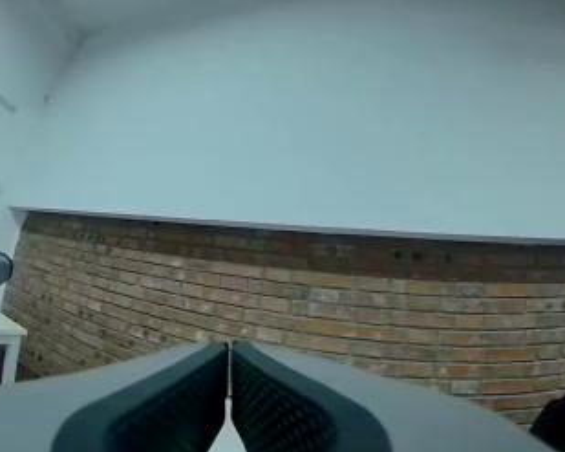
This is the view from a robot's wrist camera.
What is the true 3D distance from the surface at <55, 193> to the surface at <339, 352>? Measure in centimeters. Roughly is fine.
Around 166 cm

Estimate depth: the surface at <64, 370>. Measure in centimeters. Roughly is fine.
Around 109 cm

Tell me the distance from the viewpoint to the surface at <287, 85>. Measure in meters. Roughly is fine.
Around 1.16 m

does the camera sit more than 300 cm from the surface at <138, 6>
No

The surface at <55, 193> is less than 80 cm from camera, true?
No

